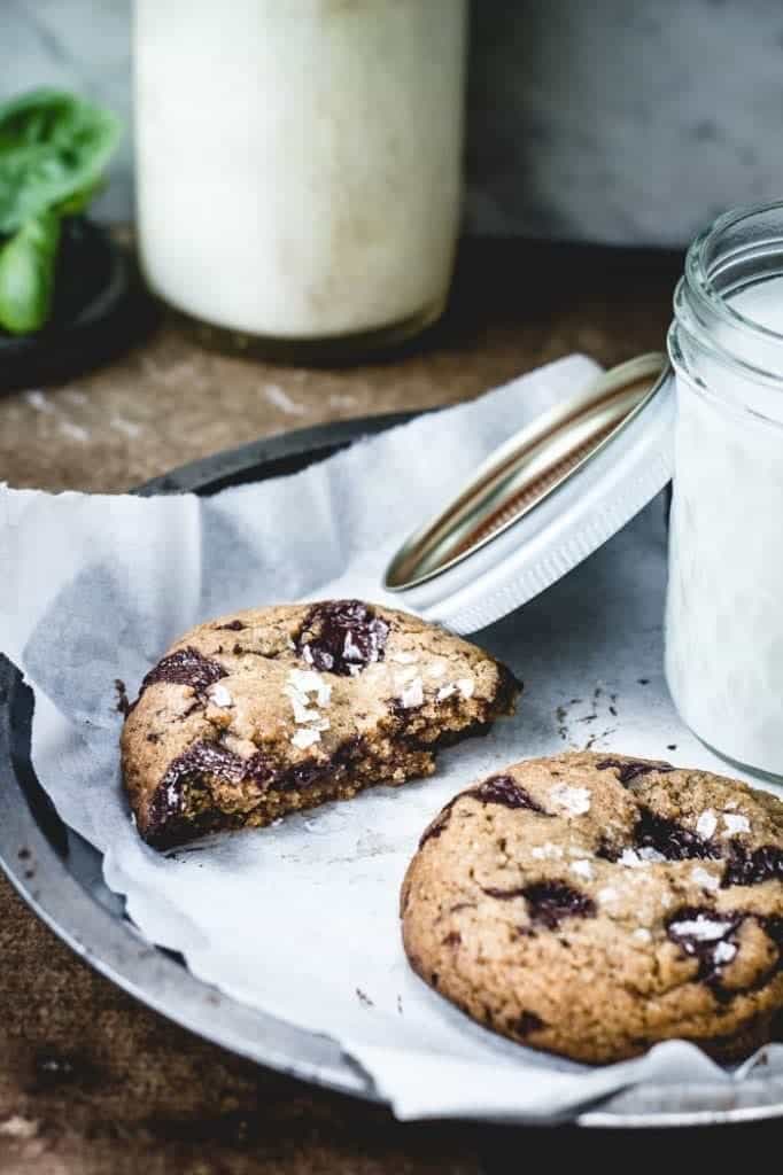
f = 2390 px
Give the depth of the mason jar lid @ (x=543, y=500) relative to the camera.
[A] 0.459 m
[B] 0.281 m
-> [A]
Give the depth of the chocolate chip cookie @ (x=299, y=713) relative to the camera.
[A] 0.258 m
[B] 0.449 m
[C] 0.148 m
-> [B]
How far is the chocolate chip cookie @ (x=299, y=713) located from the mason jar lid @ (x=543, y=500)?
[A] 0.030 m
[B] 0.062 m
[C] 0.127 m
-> [B]
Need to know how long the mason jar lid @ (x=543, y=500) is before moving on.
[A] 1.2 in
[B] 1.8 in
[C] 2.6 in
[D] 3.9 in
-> [C]
